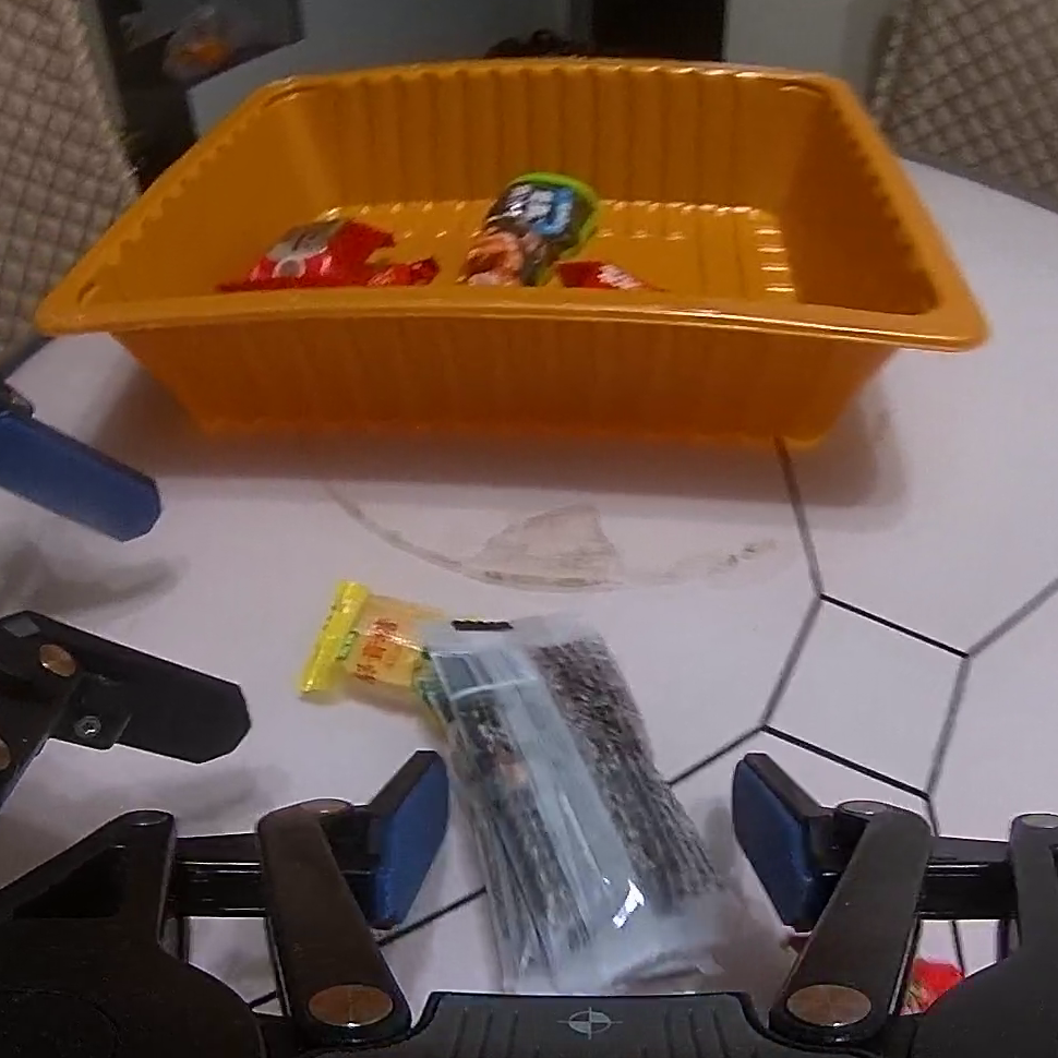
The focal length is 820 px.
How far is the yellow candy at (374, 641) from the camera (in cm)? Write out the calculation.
Physical span ≈ 2.5 cm
Endpoints: (359, 692), (388, 597)
Apparent span = √((388 - 359)² + (692 - 597)²) = 99 px
Depth = focal length · physical span / apparent span = 820 · 2.5 / 99 = 20.7 cm
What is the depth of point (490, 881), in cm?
15.4
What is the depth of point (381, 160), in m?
0.342
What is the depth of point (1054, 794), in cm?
18.0
